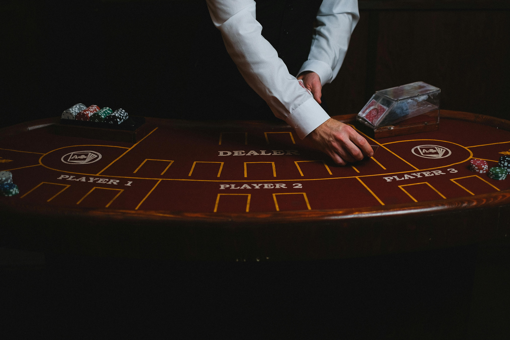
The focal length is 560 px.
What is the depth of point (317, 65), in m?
1.577
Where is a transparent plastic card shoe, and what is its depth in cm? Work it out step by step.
Pixel: (402, 106)
Endpoints: (356, 117), (439, 98)
Span in the image = sqrt((439 - 356)^2 + (117 - 98)^2) = 85 px
Actual span: about 21.5 cm
Depth = focal length * actual span / span in the image = 560 * 21.5 / 85 = 141.6 cm
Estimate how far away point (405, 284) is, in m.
1.233
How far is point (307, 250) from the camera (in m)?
0.998
